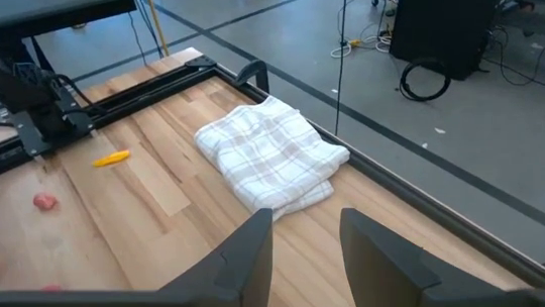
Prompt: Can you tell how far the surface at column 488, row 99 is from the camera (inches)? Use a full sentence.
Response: The distance from the camera to the surface at column 488, row 99 is 81.7 inches.

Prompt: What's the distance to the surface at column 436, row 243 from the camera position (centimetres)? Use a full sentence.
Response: Along the camera's viewing axis, the surface at column 436, row 243 is 46.2 centimetres out.

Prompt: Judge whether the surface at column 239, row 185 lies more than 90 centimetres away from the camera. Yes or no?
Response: no

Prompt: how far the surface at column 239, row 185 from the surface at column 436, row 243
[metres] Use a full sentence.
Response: The distance from the surface at column 239, row 185 to the surface at column 436, row 243 is 0.305 metres.

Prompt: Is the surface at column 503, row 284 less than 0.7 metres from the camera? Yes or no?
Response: yes

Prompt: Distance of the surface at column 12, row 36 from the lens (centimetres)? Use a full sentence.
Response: From the lens, the surface at column 12, row 36 is about 81.7 centimetres away.

